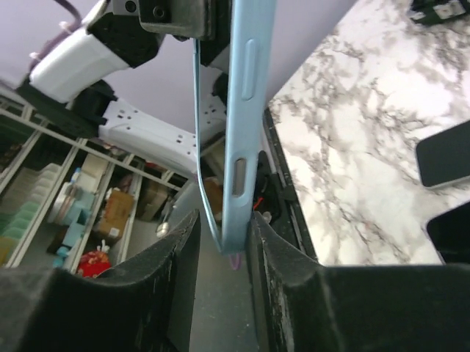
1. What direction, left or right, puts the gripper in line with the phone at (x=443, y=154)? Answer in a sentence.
For alignment with the phone at (x=443, y=154), the direction of travel is right.
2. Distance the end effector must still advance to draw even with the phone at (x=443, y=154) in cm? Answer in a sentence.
Projected onto the approach axis, the distance from the fingertips to the phone at (x=443, y=154) comes to 15.1 cm.
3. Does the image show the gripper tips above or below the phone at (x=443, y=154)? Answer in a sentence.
In the image, the gripper tips are below the phone at (x=443, y=154).
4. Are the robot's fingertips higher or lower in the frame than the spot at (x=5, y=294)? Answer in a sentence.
The robot's fingertips are higher in the frame.
